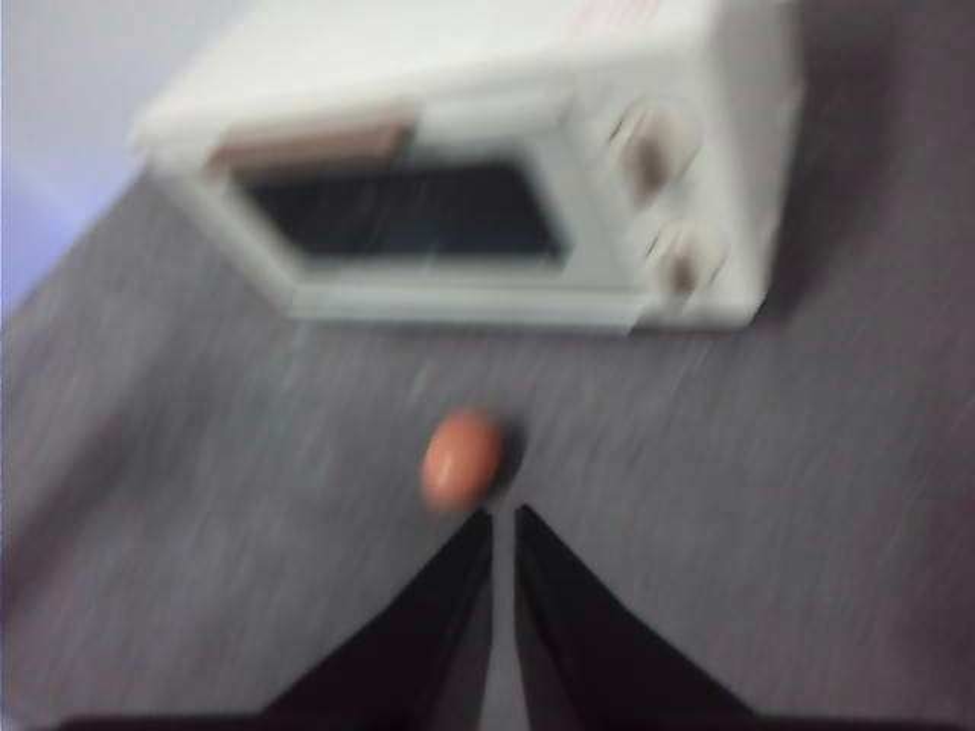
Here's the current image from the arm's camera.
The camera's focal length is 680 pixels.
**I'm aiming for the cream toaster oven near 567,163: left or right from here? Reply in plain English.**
The cream toaster oven near 567,163 lies to the gripper's right.

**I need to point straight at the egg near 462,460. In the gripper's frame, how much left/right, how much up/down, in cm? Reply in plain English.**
The in-plane displacement from the gripper axis to the egg near 462,460 amounts to 2.1 centimeters to the left and 11.8 centimeters down.

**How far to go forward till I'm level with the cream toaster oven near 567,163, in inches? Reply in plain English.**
Along the tool axis, the cream toaster oven near 567,163 sits beyond the tool tip by 9.7 inches.

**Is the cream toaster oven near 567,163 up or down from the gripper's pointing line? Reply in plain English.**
For pointing at the cream toaster oven near 567,163, the required vertical shift in the end effector's frame is up.

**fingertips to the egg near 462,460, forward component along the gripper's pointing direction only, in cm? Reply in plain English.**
In the gripper's forward direction, the gap from the tips to the egg near 462,460 measures 23.4 centimeters.

